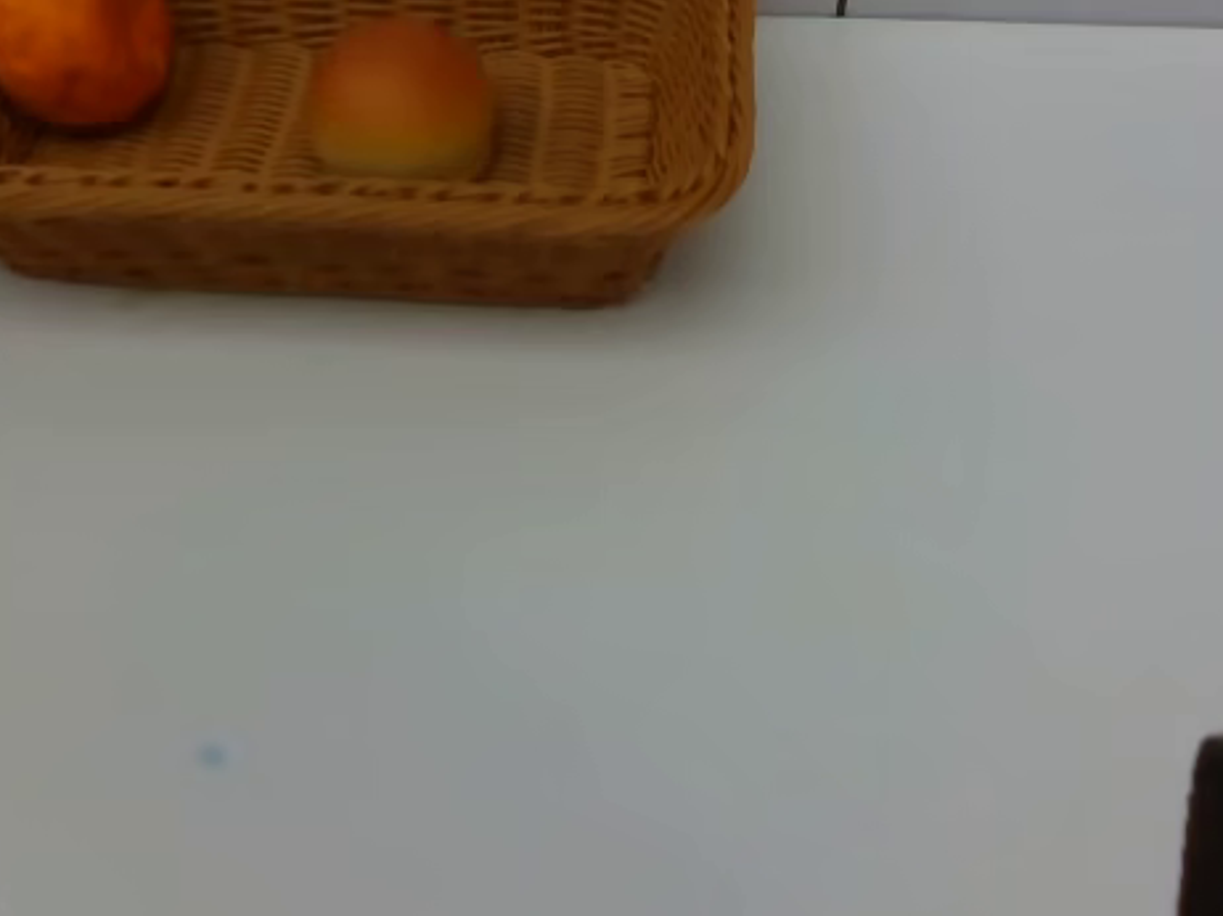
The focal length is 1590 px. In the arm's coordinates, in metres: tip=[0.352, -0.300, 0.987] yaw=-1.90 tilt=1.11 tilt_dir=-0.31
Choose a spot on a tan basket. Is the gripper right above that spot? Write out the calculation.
Tan basket: at (337, 247)
Going straight down, the gripper lands: below the picture
Error right in the picture ≈ -0.069 m
Error up in the picture ≈ 0.325 m
Picture right, in the arm's axes = (cos(yaw), sin(yaw)) = (cos(-1.90), sin(-1.90)) = (-0.323, -0.946)
Picture up, in the arm's axes = (-sin(yaw), cos(yaw)) = (0.946, -0.323)
Move = error right * picture right + error up * picture up = -0.069 * (-0.323, -0.946) + 0.325 * (0.946, -0.323) = (0.330, -0.040) m
Goal = tip + move = (0.352, -0.300) + (0.330, -0.040) = (0.682, -0.340) m
Length of the move = sqrt(0.330^2 + (-0.040)^2) = 0.332 m
Lined up (within 0.02 m)? 0.332 >= 0.02, so no
